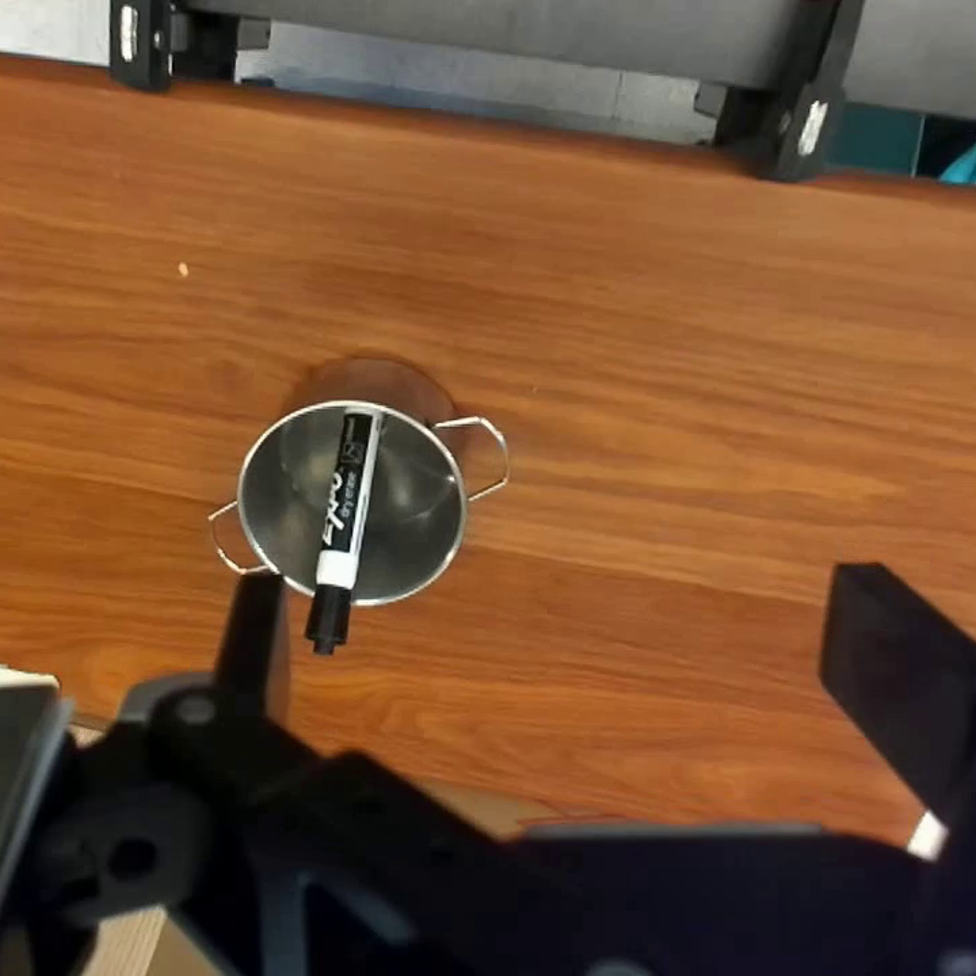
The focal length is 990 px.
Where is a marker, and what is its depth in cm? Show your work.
Location: (361, 424)
Endpoints: (322, 653), (364, 408)
Apparent size = √((364 - 322)² + (653 - 408)²) = 249 px
Real size ≈ 10.6 cm
Depth = focal length · real size / apparent size = 990 · 10.6 / 249 = 42.1 cm
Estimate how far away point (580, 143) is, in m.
0.405
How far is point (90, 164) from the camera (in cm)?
43.1
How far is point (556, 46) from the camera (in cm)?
38.8
